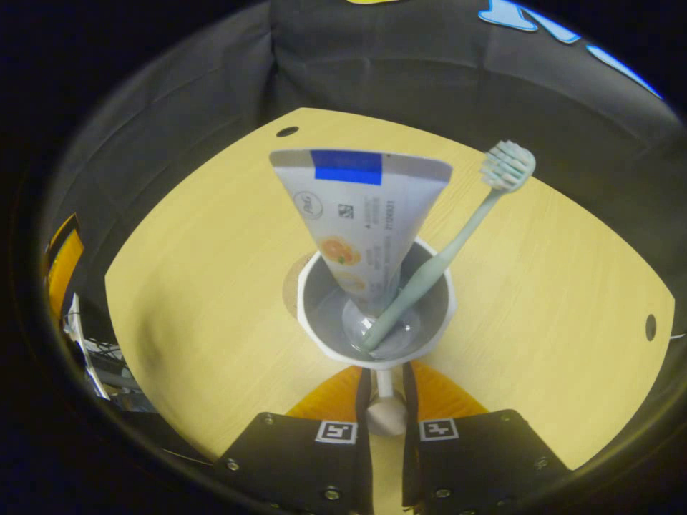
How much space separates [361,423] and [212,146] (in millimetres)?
1041

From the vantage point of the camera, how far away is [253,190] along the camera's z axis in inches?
14.68

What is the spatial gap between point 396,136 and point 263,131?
1.207 ft

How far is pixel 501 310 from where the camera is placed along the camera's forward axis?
19.4 cm

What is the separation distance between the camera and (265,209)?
0.339 metres

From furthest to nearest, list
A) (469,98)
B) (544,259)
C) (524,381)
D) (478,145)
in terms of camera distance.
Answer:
(478,145) → (469,98) → (544,259) → (524,381)

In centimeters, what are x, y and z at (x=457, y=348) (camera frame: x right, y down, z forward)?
(10.9, 10.3, 18.9)

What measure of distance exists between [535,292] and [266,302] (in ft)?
1.042

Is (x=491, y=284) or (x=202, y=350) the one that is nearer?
(x=491, y=284)

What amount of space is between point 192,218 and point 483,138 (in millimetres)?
597

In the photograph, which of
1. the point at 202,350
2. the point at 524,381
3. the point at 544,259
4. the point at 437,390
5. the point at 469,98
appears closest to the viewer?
the point at 437,390

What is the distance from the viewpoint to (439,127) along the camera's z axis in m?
0.399

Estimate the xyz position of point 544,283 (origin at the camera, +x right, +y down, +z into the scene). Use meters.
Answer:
(0.233, 0.034, 0.193)

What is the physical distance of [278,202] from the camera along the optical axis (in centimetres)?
34.2

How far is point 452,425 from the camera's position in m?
0.056

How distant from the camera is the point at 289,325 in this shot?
0.790 feet

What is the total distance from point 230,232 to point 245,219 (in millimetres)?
34

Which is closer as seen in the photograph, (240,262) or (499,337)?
(499,337)

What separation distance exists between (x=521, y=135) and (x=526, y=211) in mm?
192

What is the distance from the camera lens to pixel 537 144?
251 millimetres

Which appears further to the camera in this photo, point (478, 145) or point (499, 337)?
point (478, 145)

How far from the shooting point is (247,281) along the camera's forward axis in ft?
0.925

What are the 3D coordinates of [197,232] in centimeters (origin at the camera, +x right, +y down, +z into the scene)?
(-27.0, -5.3, 35.5)
